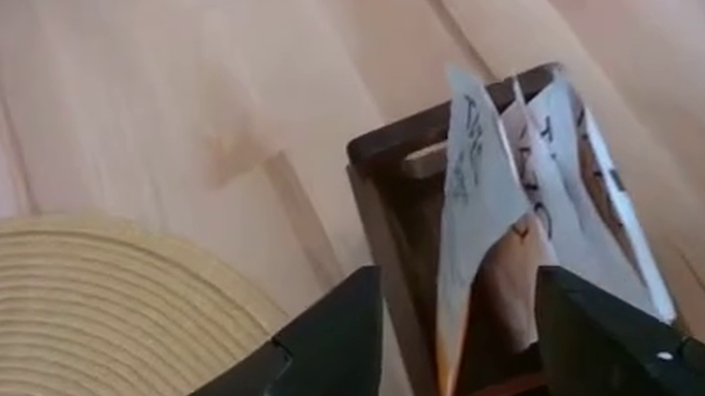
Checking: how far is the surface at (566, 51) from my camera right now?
23.2 cm.
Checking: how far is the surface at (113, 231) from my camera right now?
26.9 cm.
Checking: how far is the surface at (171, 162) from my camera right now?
27.3 cm.
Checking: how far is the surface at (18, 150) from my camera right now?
30.2 cm.
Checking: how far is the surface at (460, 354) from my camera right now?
15.9 cm.
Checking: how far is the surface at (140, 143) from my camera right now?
28.1 cm.
